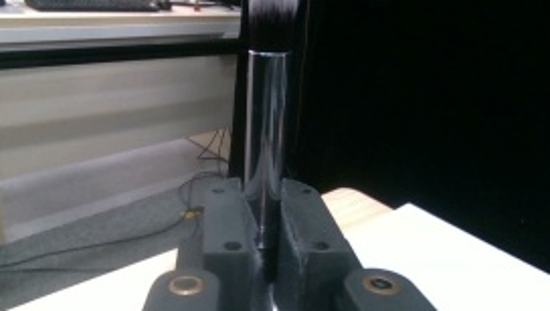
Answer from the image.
How far into the scene is the brush at (267, 110), counting from the camera? Give it in m. Return JSON.

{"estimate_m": 0.09}

Camera-to-point (172, 61) range? Give it in m. Return JSON.

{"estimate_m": 1.61}

point (439, 259) further than 0.2 metres from cam
Return JSON.

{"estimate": true}

